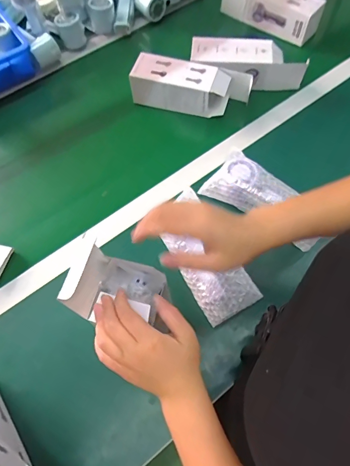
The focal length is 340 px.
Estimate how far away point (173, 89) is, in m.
0.66
